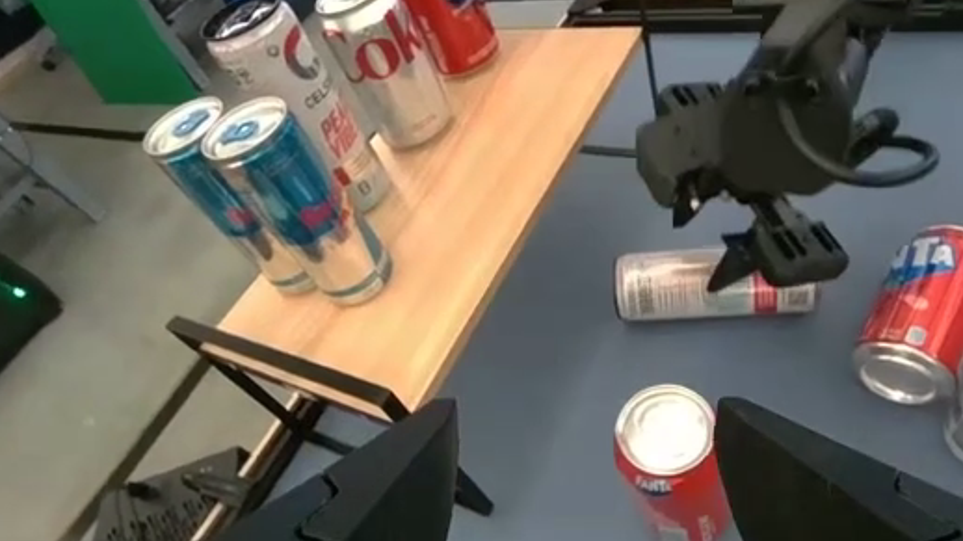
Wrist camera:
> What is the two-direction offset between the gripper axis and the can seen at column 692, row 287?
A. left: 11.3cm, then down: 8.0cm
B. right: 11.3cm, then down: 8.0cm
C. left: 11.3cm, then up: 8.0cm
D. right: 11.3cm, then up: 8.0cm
B
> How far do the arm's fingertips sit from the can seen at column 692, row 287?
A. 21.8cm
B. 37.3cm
B
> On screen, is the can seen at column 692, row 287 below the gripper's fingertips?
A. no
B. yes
A
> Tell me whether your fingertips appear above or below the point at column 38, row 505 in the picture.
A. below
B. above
B
